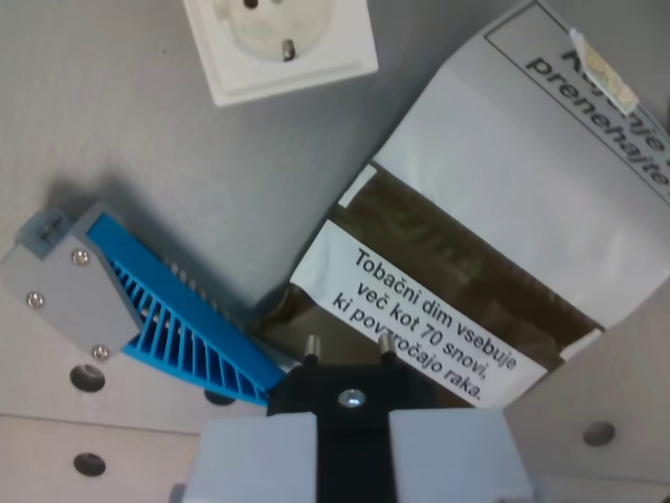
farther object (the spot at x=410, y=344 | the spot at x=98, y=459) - The spot at x=98, y=459
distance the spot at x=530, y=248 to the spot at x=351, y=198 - 8.6 cm
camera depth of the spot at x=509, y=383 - 32.8 cm
